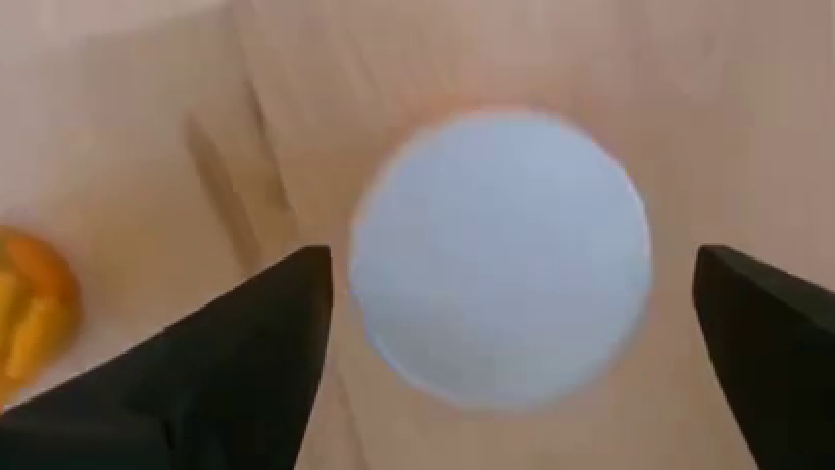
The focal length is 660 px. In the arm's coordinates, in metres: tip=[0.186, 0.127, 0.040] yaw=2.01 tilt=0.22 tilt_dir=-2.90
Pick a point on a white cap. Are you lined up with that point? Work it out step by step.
White cap: pixel (499, 272)
Going straight down, the gripper lands at: (522, 275)
Error right in the image ~ -0.005 m
Error up in the image ~ 0.003 m
Image right, in the arm's axes = (cos(yaw), sin(yaw)) = (cos(2.01), sin(2.01)) = (-0.425, 0.905)
Image up, in the arm's axes = (-sin(yaw), cos(yaw)) = (-0.905, -0.425)
Move = error right * image right + error up * image up = -0.005 * (-0.425, 0.905) + 0.003 * (-0.905, -0.425) = (-0.001, -0.006) m
Goal = tip + move = (0.186, 0.127) + (-0.001, -0.006) = (0.185, 0.121) m
Length of the move = sqrt((-0.001)**2 + (-0.006)**2) = 0.006 m
Lined up (within 0.02 m)? 0.006 < 0.02, so yes
